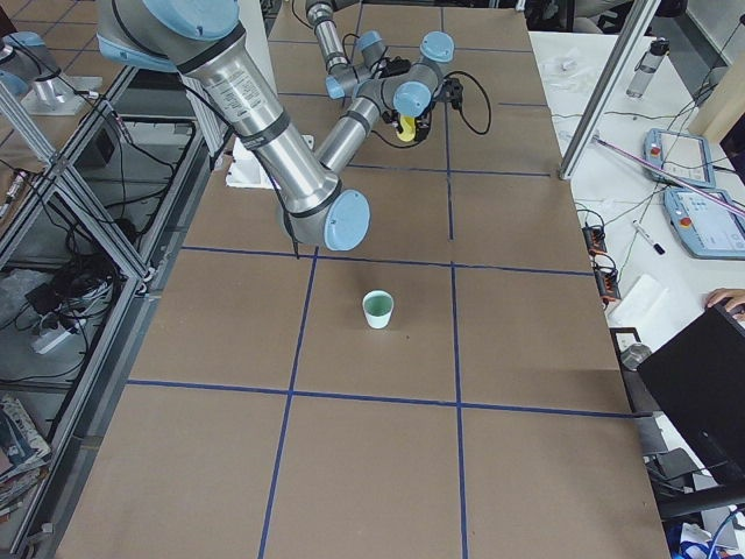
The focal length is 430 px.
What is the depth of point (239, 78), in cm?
63.5
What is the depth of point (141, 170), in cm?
250.8
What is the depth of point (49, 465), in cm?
159.8
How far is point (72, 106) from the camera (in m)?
1.690
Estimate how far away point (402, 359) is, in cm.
106.9
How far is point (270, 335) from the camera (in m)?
1.106
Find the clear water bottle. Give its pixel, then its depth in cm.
(646, 68), 182.6 cm
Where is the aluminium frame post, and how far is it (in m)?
(641, 20), 1.015 m
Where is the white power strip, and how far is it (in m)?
(41, 345), 1.864 m
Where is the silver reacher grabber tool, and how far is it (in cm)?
(685, 182), 151.9 cm
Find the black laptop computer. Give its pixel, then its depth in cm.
(696, 380), 83.1 cm
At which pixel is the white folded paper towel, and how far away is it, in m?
(647, 304), 1.264 m
